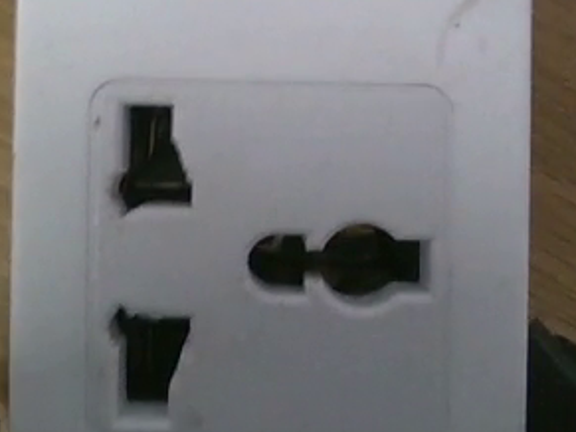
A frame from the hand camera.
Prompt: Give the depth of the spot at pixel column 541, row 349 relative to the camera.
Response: 0.091m

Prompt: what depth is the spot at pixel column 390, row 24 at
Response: 0.071m

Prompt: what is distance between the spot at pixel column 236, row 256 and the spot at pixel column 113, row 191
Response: 0.013m

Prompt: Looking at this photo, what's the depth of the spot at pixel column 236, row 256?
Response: 0.073m

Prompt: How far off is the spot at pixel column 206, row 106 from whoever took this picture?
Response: 0.071m

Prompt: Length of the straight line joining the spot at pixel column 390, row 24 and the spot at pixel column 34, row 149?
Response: 0.035m

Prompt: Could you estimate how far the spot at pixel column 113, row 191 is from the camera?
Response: 0.073m

